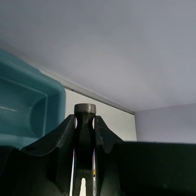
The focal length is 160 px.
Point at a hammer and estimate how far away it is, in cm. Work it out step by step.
Position in the image: (85, 109)
Opposite edges: (83, 177), (85, 103)
Span in pixels = √((85 − 83)² + (177 − 103)²) = 74 px
Actual span ≈ 5.7 cm
Depth = focal length × actual span ÷ span in pixels = 160 × 5.7 ÷ 74 = 12.3 cm
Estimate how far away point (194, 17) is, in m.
0.280
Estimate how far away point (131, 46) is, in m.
0.364
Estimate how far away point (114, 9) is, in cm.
26.1
